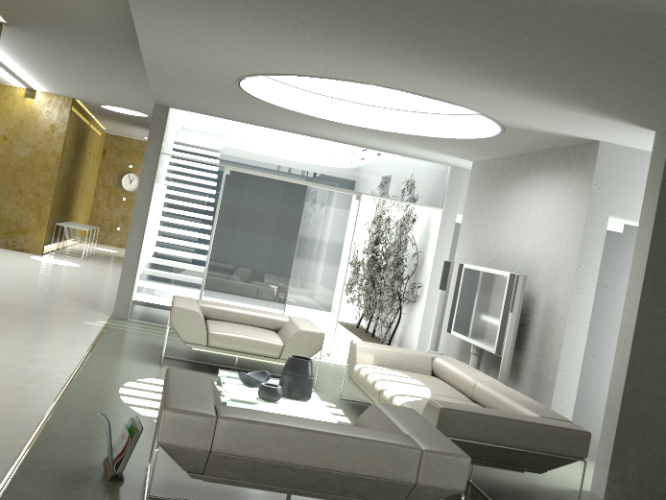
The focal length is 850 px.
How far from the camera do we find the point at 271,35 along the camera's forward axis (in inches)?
218

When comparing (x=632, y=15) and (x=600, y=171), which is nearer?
(x=632, y=15)

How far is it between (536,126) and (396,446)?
3.89m

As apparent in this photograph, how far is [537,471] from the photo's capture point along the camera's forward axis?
222 inches

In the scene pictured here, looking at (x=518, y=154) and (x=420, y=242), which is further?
(x=420, y=242)

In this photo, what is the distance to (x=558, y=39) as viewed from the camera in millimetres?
4439

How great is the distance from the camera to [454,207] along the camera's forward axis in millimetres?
11195

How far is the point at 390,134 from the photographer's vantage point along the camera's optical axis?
9308 mm

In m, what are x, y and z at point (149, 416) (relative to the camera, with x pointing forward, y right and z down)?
(5.98, -1.29, 1.16)

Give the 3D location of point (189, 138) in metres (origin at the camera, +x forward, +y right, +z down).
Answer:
(10.55, -1.80, -1.40)

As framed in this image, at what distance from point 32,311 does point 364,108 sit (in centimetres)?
441

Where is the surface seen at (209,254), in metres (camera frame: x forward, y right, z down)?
(10.60, -1.54, 0.06)

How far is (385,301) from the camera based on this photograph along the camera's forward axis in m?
12.0

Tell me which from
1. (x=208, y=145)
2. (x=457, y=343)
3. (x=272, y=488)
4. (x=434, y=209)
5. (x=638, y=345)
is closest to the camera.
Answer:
(x=272, y=488)

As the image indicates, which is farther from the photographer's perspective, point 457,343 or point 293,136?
point 293,136

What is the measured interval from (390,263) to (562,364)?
17.1 ft

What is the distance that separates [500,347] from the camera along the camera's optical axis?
7946 millimetres

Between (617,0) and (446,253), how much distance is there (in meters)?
7.62

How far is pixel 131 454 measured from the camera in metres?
5.00

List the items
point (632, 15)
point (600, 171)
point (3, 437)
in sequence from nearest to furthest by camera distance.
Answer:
point (632, 15)
point (3, 437)
point (600, 171)

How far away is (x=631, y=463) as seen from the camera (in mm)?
6285

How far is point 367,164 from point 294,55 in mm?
5000

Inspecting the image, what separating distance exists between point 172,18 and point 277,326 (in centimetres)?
404
